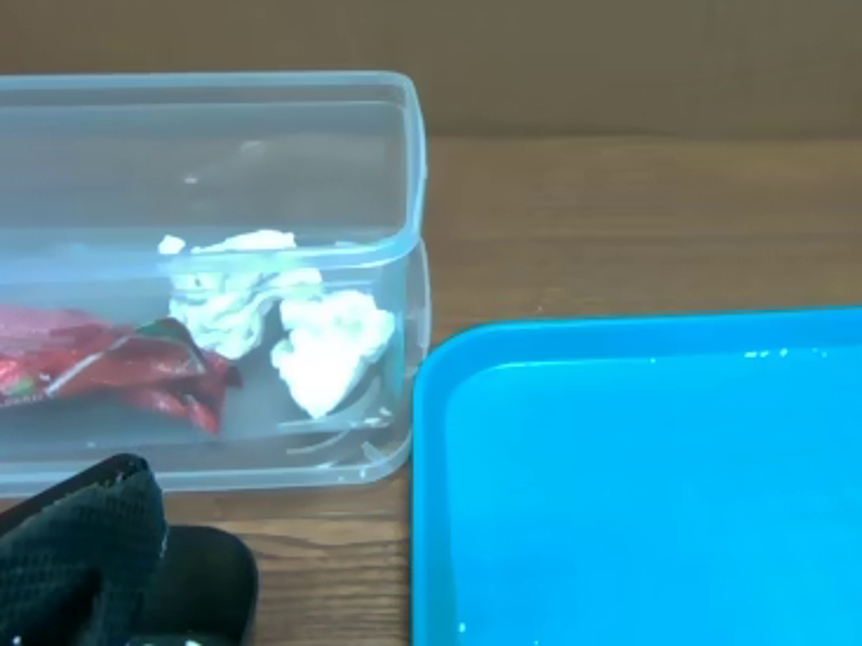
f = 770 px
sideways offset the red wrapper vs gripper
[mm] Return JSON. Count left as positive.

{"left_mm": 187}

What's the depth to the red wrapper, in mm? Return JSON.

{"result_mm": 283}

